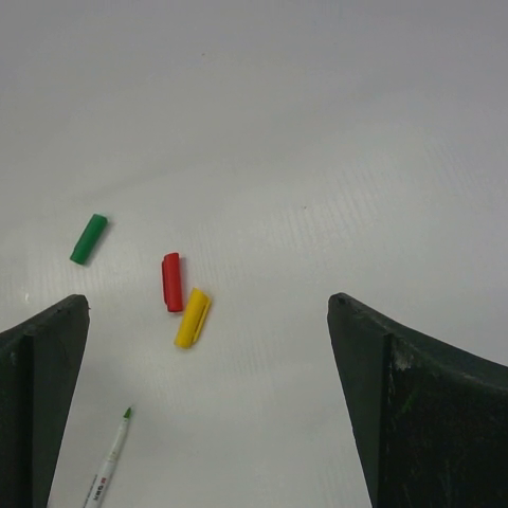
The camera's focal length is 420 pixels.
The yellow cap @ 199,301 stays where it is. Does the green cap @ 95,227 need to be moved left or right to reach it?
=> right
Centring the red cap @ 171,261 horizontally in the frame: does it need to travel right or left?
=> right
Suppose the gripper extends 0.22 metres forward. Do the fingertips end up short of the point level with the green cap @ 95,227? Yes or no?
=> no
